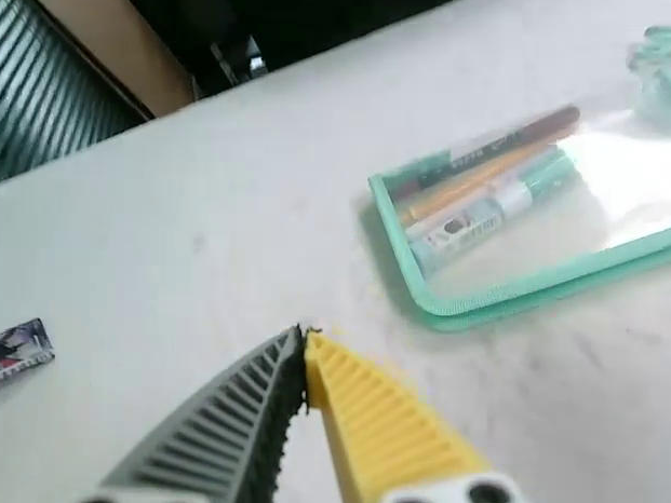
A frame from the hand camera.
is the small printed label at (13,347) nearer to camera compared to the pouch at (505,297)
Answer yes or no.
no
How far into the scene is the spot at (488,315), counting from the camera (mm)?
about 279mm
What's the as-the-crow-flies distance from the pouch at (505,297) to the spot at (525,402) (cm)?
about 6.0cm
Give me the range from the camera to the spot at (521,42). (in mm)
about 428mm
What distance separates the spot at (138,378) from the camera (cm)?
about 32.2cm
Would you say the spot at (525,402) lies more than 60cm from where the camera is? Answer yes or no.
no
